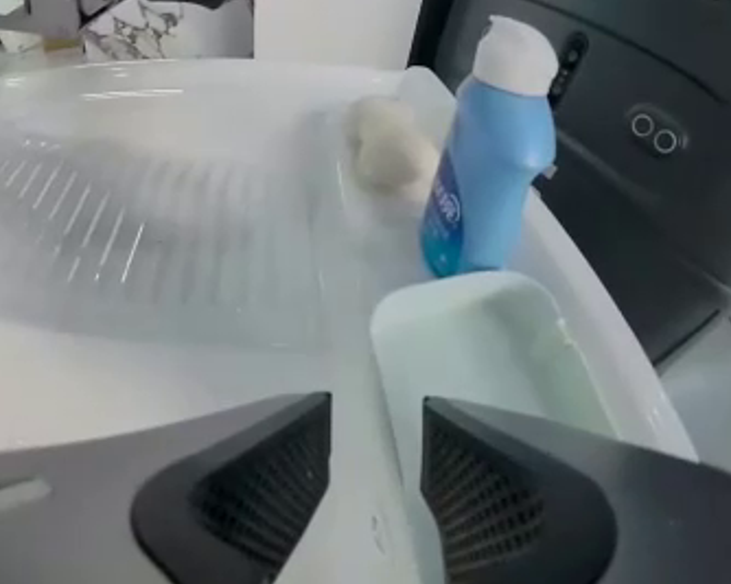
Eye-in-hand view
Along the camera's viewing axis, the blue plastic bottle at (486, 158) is 4.4 inches out.
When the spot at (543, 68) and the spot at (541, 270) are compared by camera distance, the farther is the spot at (541, 270).
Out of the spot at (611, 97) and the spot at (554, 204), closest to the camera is the spot at (611, 97).
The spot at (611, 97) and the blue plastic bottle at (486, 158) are 10.7 inches apart.
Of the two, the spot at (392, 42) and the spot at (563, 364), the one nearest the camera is the spot at (563, 364).
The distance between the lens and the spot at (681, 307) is 10.7 inches.
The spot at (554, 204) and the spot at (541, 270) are 10.1 inches apart.
